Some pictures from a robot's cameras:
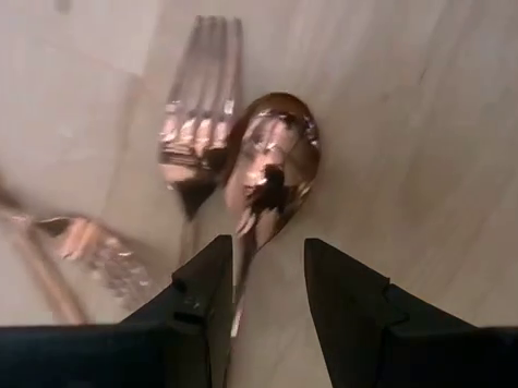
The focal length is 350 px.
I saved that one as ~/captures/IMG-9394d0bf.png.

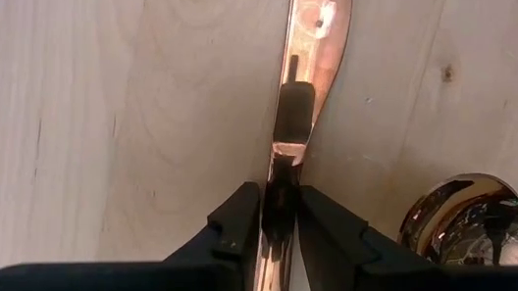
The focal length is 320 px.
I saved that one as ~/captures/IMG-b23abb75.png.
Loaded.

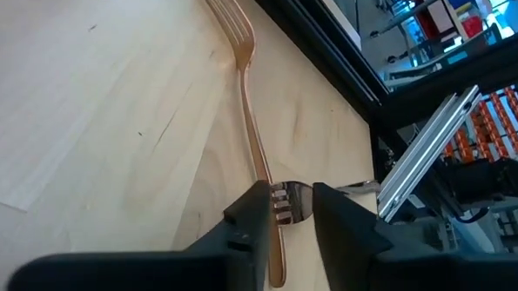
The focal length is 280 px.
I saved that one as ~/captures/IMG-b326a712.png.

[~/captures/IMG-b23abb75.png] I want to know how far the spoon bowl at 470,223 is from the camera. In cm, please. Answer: Somewhere near 8.6 cm.
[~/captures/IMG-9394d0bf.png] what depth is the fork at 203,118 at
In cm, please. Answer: 13.6 cm.
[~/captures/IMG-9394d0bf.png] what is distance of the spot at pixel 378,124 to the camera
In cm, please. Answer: It's about 13.5 cm away.
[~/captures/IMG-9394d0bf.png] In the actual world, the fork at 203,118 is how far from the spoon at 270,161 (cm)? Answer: About 3.2 cm, straight-line.
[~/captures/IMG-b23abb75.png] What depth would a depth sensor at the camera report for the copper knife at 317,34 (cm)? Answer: 9.2 cm from the camera.
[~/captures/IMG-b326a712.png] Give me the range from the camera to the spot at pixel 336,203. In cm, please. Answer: The depth is 8.3 cm.
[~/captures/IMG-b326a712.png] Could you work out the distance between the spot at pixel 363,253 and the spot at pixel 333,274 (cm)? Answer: Approximately 2.4 cm.
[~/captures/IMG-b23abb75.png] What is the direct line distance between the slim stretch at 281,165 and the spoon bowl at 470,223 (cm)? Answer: Approximately 5.3 cm.
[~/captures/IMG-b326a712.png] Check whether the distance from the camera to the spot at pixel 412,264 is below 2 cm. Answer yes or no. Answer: No.
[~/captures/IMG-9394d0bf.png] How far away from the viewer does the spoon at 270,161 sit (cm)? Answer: Close to 13.1 cm.
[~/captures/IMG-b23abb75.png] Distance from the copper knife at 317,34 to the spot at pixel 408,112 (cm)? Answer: 3.6 cm or so.
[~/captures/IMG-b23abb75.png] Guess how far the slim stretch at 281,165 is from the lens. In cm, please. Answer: Looks like 9.5 cm.
